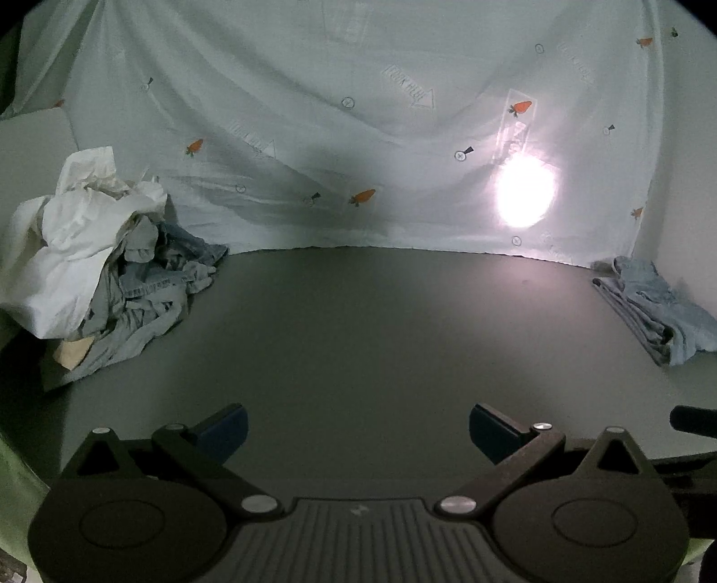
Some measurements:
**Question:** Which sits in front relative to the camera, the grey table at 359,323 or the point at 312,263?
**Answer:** the grey table at 359,323

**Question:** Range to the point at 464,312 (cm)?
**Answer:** ~64 cm

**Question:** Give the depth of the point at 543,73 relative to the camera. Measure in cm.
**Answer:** ~61 cm

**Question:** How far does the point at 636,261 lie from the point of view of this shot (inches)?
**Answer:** ~32 in

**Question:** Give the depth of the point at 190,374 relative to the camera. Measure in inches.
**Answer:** ~20 in

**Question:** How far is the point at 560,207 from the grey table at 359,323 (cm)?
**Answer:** ~64 cm

